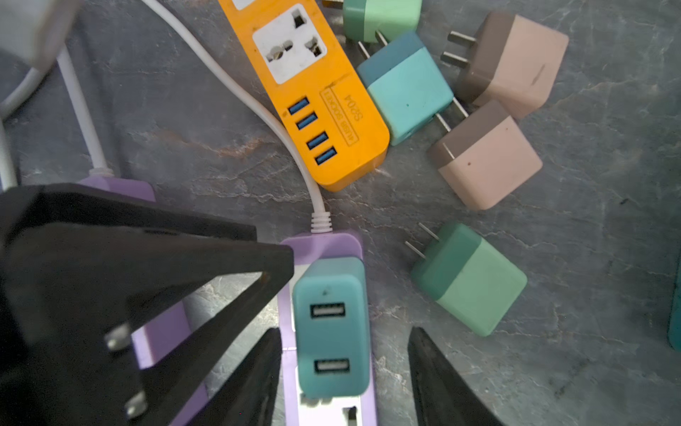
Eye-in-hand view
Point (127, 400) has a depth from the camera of 0.063m.
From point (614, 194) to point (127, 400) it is 0.245m.
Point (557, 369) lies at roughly 0.146m from the camera.
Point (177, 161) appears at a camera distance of 0.174m.
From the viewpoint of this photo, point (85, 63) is 0.185m away.
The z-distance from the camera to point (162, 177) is 0.175m.
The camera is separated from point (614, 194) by 0.147m.
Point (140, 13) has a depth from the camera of 0.182m.
